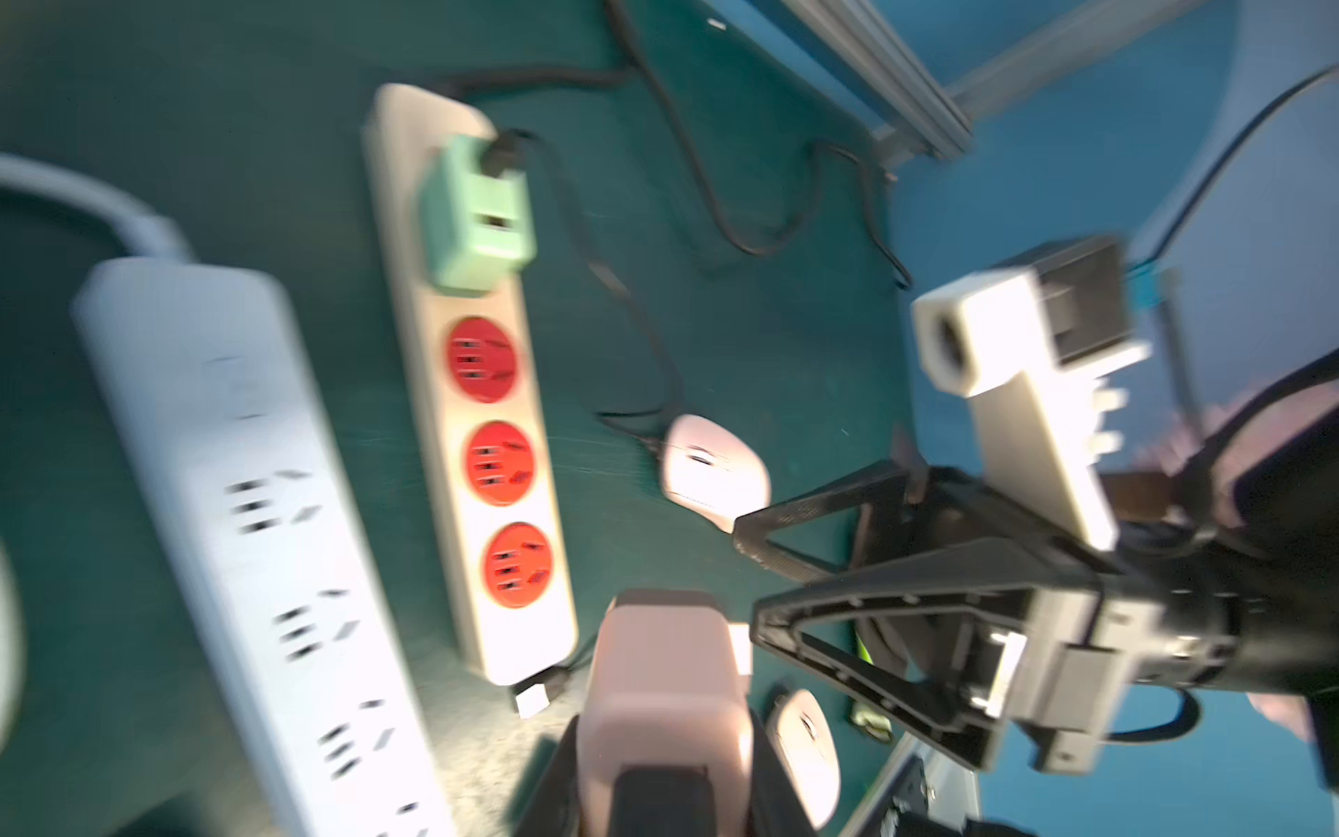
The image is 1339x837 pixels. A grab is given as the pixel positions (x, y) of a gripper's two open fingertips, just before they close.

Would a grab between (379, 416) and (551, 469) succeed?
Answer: Yes

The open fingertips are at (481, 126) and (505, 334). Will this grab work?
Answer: Yes

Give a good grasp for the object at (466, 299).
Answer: [[365, 425], [548, 395]]

